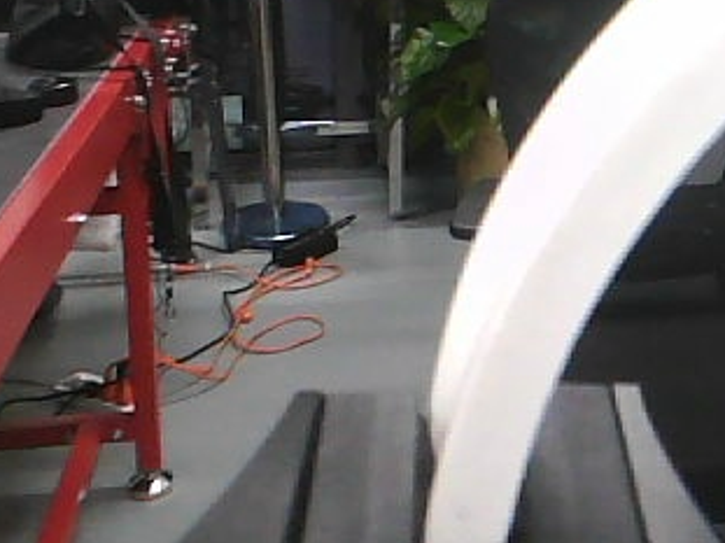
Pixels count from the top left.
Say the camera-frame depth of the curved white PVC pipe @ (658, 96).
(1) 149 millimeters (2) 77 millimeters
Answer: 2
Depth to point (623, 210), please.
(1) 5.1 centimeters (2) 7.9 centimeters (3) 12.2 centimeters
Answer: 2
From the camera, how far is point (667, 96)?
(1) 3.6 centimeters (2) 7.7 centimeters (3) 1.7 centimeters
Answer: 2
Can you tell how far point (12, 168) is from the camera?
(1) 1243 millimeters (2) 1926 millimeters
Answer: 1
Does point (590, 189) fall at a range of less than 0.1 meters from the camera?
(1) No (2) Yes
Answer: 2
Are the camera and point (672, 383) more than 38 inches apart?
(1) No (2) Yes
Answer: 2
